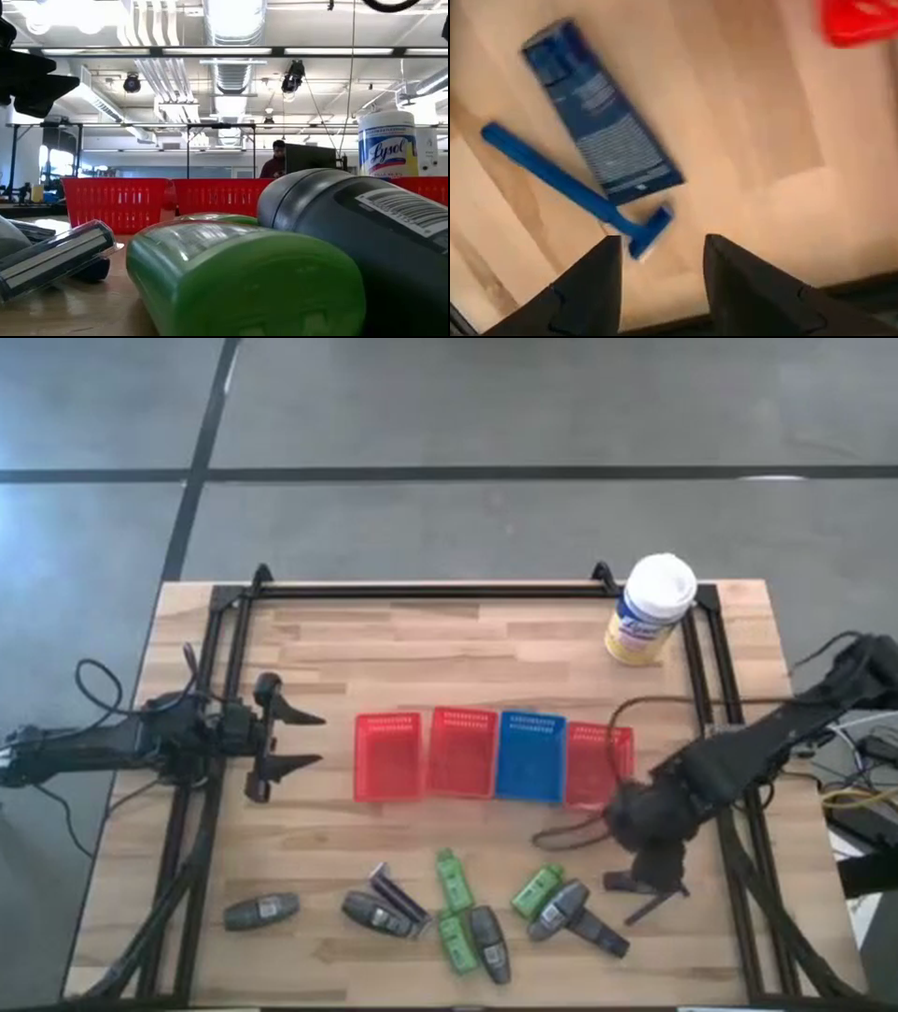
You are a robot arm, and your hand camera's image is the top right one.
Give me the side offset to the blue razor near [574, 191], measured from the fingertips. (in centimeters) left: 4.3 cm
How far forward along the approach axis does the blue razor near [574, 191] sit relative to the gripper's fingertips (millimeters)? 112 mm
